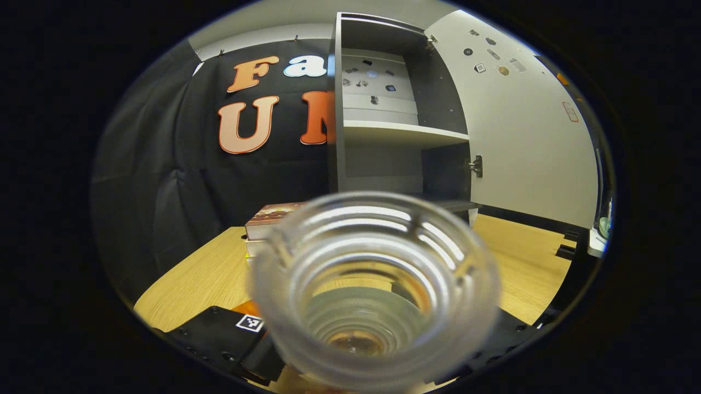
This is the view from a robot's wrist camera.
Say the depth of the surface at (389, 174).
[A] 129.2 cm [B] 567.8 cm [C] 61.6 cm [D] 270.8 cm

[C]

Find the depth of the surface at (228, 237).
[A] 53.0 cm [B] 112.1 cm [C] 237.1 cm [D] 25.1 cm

[A]

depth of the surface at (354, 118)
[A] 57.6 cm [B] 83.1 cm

[A]

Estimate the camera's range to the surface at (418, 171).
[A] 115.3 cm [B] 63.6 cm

[B]

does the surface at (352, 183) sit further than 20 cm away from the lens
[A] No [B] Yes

[B]

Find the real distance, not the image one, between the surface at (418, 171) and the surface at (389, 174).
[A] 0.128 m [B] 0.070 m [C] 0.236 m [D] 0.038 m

[A]

